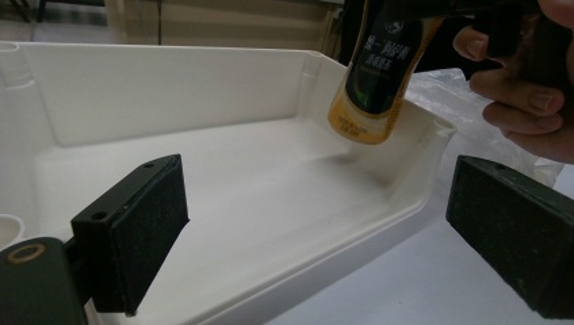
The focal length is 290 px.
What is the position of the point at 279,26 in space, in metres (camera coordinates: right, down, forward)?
(-0.043, -0.781, 1.678)

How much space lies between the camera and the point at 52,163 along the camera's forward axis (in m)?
0.22

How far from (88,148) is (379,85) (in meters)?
0.25

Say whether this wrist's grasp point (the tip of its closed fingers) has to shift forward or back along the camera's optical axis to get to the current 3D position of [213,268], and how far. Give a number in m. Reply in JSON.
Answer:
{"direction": "forward", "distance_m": 0.073}

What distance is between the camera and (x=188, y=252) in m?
0.19

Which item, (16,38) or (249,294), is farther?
(16,38)

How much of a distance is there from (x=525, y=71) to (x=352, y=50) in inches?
59.10

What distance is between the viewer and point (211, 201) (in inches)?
9.12

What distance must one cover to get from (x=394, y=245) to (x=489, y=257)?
155 mm

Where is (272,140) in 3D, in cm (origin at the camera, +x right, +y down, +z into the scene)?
(-1.6, -2.5, 32.0)

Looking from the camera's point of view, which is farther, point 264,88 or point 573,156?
point 264,88

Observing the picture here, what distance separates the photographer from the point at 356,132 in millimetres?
258

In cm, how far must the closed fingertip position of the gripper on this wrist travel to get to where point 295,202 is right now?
13.8

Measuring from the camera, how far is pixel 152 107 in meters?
0.27

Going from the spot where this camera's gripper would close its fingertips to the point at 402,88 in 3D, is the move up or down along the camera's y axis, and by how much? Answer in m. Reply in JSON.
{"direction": "up", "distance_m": 0.068}

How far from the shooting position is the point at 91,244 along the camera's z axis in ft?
0.20

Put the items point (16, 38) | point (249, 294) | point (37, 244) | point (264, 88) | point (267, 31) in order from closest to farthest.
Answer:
point (37, 244) < point (249, 294) < point (264, 88) < point (267, 31) < point (16, 38)

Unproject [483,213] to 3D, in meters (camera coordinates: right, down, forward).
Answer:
(0.057, 0.015, 0.085)

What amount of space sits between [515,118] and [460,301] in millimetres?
135

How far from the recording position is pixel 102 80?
0.24 meters

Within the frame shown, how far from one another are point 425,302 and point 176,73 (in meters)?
0.27

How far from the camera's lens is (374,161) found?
12.03 inches

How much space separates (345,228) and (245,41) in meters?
1.59

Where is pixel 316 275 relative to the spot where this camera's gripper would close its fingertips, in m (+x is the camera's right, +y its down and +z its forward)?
(0.010, 0.068, 0.083)

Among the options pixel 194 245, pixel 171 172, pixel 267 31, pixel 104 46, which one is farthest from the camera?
pixel 267 31

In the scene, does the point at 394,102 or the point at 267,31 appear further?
the point at 267,31

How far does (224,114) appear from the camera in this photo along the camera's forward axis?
1.038 ft
